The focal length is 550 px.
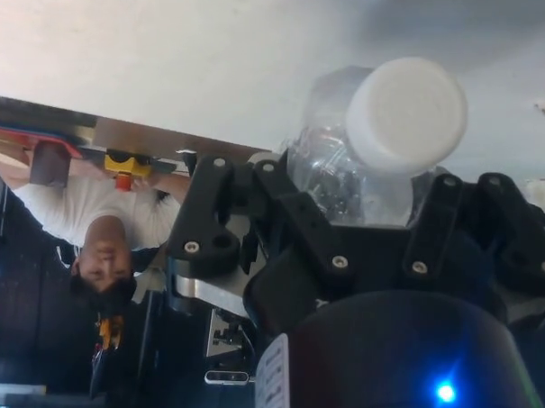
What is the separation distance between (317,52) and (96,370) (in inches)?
135.48

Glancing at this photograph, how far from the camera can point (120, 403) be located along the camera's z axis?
458.4 centimetres

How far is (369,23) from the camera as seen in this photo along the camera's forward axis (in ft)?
0.918

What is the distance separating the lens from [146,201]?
1904 millimetres

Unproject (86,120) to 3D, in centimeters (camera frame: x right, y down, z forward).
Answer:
(-40.4, -18.2, 120.8)

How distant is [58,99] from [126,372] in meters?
4.408

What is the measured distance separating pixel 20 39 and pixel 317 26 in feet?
0.723

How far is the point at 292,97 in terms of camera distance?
437 millimetres

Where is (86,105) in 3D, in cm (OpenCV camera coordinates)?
(-19.3, -10.2, 57.6)

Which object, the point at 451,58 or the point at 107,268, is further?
the point at 107,268

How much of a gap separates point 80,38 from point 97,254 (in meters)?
1.500

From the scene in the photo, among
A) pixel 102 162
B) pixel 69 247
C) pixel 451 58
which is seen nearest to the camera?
pixel 451 58

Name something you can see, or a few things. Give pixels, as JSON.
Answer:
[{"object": "white cap", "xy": [406, 114]}]

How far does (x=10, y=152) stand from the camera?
45.72 inches

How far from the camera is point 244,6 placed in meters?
0.280

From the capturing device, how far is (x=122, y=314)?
315.1cm

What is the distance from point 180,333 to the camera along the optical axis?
4173mm

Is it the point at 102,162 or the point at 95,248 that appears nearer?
the point at 102,162
